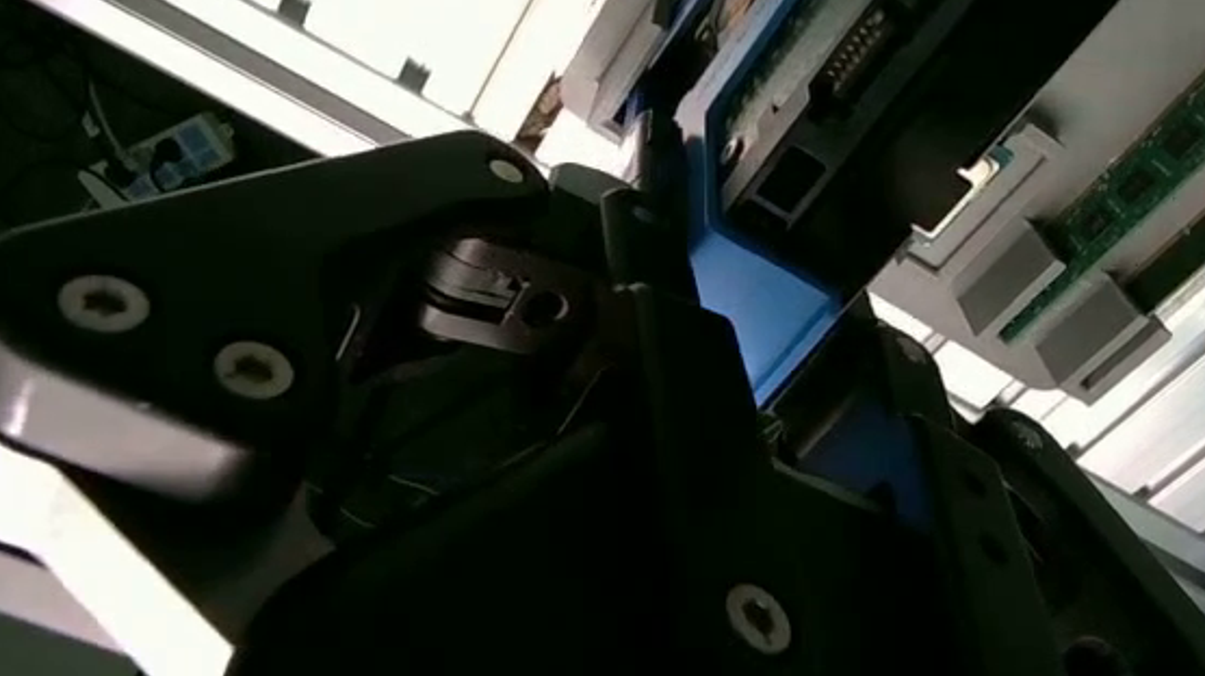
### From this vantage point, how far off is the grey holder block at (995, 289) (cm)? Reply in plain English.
Roughly 27.1 cm.

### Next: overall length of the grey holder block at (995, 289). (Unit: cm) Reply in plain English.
3.4 cm.

